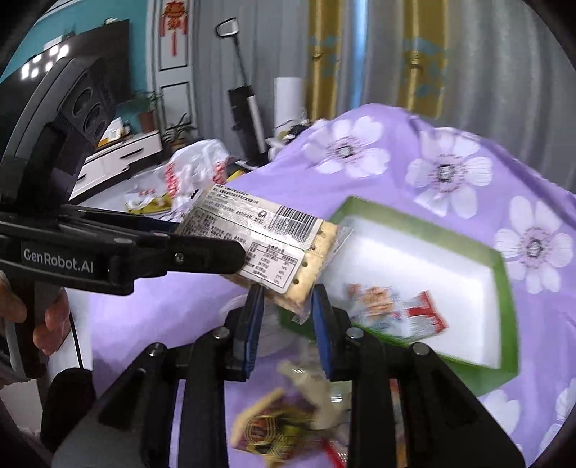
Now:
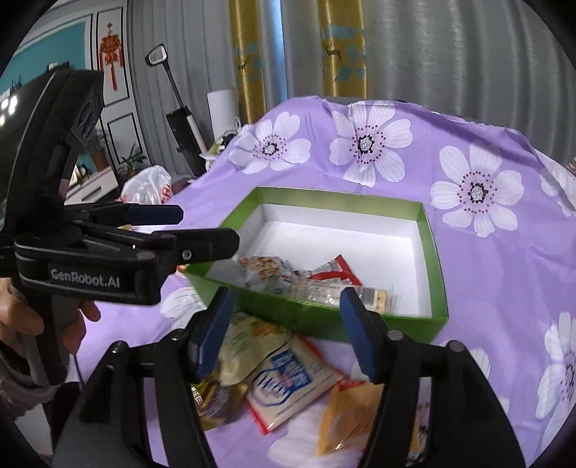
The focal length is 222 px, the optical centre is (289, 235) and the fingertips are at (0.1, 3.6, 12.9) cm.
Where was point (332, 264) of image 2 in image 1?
[418, 300]
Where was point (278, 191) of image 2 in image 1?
[364, 204]
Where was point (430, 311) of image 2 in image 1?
[497, 363]
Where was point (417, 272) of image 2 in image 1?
[485, 321]
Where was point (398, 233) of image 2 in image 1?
[472, 275]
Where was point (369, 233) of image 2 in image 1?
[442, 267]
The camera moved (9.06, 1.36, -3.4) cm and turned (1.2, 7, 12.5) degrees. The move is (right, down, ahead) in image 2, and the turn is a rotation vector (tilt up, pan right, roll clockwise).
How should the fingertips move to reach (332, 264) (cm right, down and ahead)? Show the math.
Match in image 1: (418, 300)
Lens distortion: too large to triangulate
Depth ≈ 28.5 cm
Right of the camera = (x - centre x) · depth / focal length = (332 - 289) · 28.5 / 222 = 5.5 cm
Down from the camera = (y - centre y) · depth / focal length = (264 - 235) · 28.5 / 222 = 3.7 cm
From the fingertips = (right, down, depth) - fingertips = (5.5, 3.7, 28.5) - (0.1, 3.6, 12.9) = (5.4, 0.1, 15.6) cm
Between the fingers? no
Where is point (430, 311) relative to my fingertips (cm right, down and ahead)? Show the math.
Match in image 1: (497, 363)
Lens distortion: too large to triangulate
Depth ≈ 18.6 cm
Right of the camera ≈ 14.7 cm
Down from the camera ≈ 7.9 cm
From the fingertips = (right, down, depth) - fingertips = (14.7, 7.9, 18.6) - (0.1, 3.6, 12.9) = (14.6, 4.3, 5.7) cm
Between the fingers? no
